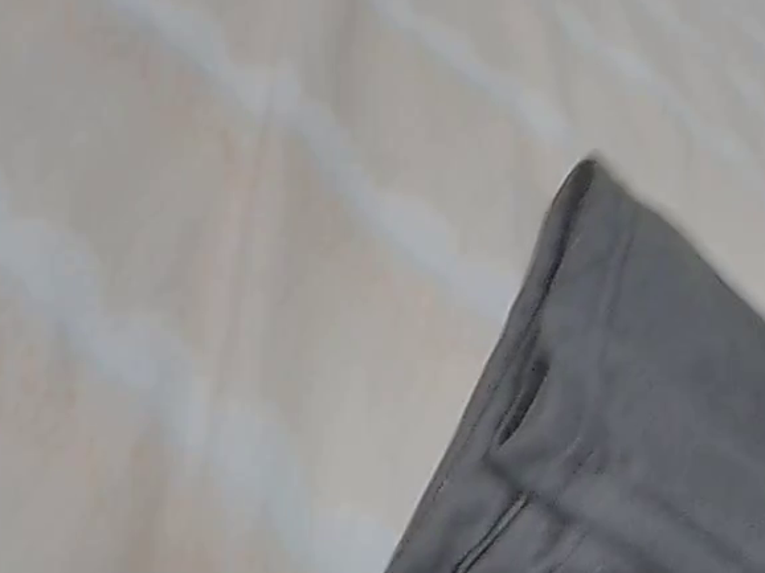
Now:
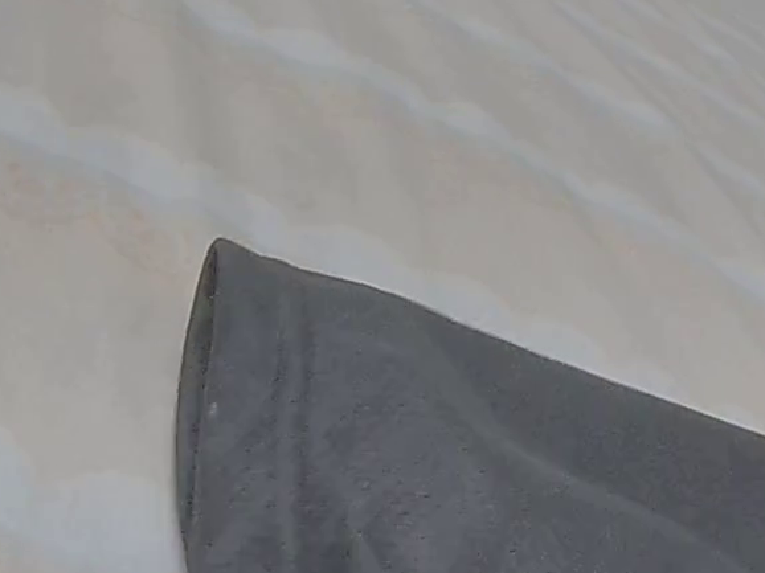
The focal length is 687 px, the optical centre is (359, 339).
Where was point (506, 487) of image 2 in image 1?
[715, 376]
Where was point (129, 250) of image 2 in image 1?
[519, 152]
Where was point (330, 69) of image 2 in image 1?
[643, 84]
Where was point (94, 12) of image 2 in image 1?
out of view
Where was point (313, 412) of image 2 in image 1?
[612, 284]
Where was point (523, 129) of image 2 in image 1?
out of view
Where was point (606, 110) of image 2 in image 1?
out of view
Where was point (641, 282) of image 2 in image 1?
out of view
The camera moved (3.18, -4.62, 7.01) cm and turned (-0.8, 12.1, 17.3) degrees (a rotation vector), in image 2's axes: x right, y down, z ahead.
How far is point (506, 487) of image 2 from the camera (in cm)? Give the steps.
Match in image 1: (715, 376)
Lens distortion: too large to triangulate
Depth by eye ~ 13.2 cm
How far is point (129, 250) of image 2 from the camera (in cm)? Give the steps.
Match in image 1: (519, 152)
Lens distortion: too large to triangulate
Depth by eye ~ 12.9 cm
